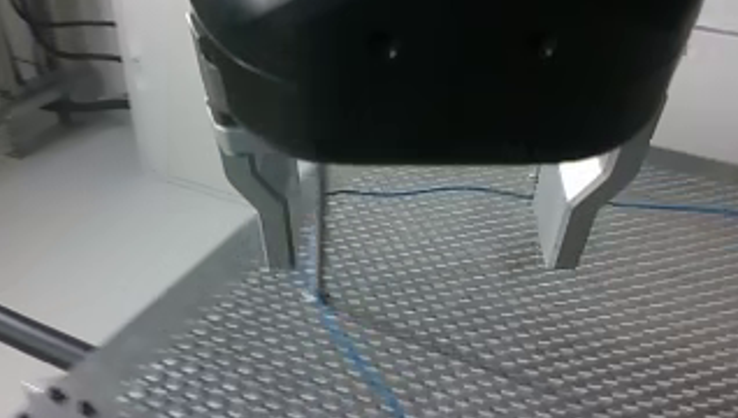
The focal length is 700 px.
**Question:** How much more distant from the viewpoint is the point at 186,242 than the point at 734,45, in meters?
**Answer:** The gap is 0.62 meters.

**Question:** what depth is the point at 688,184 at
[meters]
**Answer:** Maybe 0.85 meters.

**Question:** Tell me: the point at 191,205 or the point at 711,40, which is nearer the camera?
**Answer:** Closer: the point at 711,40

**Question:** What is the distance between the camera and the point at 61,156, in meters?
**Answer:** Its depth is about 2.21 meters.

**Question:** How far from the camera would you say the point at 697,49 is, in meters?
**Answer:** Its depth is about 1.27 meters.

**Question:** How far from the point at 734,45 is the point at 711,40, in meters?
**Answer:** Looks like 0.04 meters.

